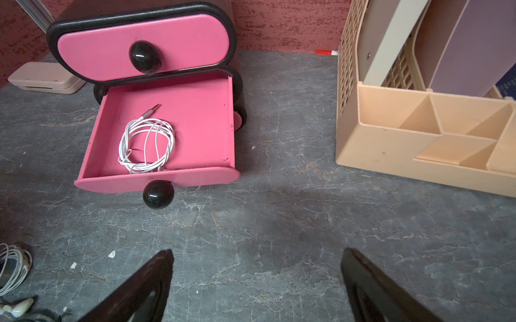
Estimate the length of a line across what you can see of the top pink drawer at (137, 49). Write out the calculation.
Physical span ≈ 18.2 cm
Edges: (63, 60), (228, 36)
Span in pixels = √((228 − 63)² + (60 − 36)²) = 167 px
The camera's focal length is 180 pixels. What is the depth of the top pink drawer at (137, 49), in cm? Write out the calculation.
Depth = focal length × physical span / span in pixels = 180 × 18.2 / 167 = 19.6 cm
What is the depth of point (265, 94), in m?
0.38
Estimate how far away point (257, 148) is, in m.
0.31
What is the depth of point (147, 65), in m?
0.19
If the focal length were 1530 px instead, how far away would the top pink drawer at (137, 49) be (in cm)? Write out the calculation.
Depth = focal length × physical span / span in pixels = 1530 × 18.2 / 167 = 166.7 cm
